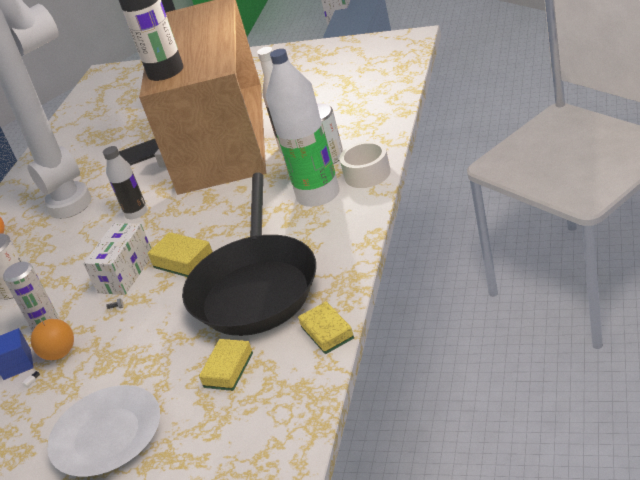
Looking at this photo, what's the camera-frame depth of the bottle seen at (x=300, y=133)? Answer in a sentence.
Seen from the camera, the bottle seen at (x=300, y=133) lies at a depth of 1.79m.

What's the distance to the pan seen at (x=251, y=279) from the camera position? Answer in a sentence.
Along the camera's viewing axis, the pan seen at (x=251, y=279) is 1.74m out.

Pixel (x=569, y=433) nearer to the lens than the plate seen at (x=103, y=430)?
Nope

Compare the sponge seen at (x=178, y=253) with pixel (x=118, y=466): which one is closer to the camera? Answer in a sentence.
Comparing how far the sponge seen at (x=178, y=253) and pixel (x=118, y=466) are from the camera, the nearer is pixel (x=118, y=466).

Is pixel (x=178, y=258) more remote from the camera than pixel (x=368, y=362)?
Nope

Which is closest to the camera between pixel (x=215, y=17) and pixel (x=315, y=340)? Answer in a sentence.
Comparing pixel (x=215, y=17) with pixel (x=315, y=340), the nearer to the camera is pixel (x=315, y=340).

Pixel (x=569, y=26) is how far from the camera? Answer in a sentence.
Pixel (x=569, y=26) sits 2.66m from the camera.

